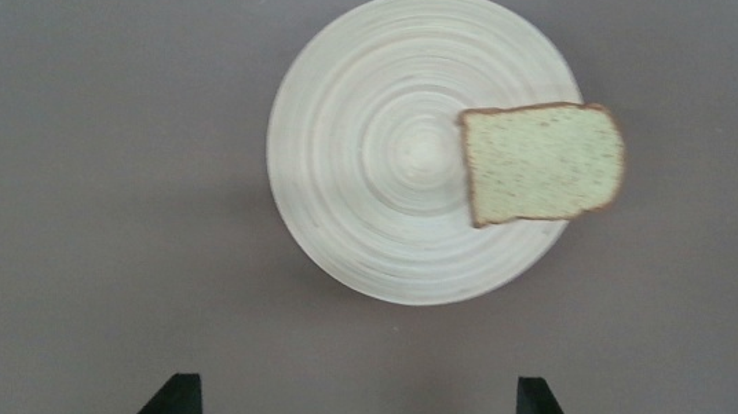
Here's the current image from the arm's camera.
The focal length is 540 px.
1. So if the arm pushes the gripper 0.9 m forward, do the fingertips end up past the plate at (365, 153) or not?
yep
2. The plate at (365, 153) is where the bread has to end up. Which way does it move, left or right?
left
